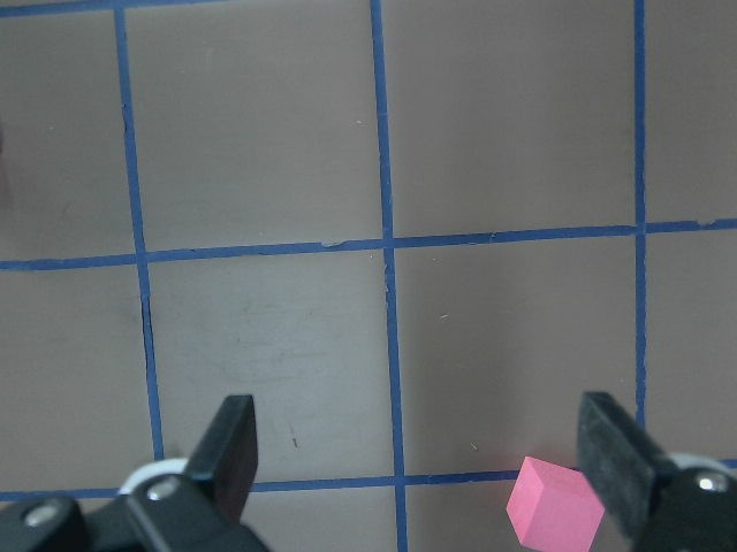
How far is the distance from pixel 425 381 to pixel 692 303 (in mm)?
266

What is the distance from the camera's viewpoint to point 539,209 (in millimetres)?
507

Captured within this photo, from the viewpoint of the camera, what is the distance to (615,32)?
491mm

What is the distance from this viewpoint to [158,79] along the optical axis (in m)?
0.498

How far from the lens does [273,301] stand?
20.35 inches

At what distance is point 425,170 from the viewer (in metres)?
0.504

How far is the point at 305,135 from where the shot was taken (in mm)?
502

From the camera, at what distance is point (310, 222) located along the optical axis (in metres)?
0.510

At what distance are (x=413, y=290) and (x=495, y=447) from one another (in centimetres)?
17.6

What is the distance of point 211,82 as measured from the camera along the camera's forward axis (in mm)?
498

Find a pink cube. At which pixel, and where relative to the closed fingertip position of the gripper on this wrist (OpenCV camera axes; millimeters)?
(554,505), offset (140, 160, 301)

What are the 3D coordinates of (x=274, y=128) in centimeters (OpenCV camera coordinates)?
(-9.6, -13.6, 50.2)

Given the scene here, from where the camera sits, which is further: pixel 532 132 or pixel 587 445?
pixel 532 132

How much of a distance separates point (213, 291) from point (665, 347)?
1.435 ft

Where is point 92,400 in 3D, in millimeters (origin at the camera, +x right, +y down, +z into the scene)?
(-280, 125, 527)

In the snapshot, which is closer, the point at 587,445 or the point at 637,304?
the point at 587,445

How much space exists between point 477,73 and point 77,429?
0.517 m

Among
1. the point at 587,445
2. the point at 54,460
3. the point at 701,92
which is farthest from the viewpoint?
the point at 54,460
